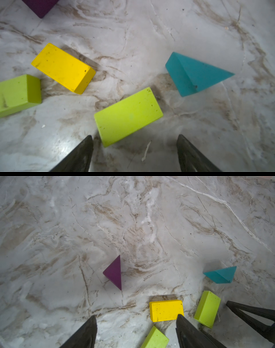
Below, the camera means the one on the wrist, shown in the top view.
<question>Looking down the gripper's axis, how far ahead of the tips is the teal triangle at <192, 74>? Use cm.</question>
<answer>About 1.9 centimetres.</answer>
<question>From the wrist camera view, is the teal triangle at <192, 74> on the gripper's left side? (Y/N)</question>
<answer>N.</answer>
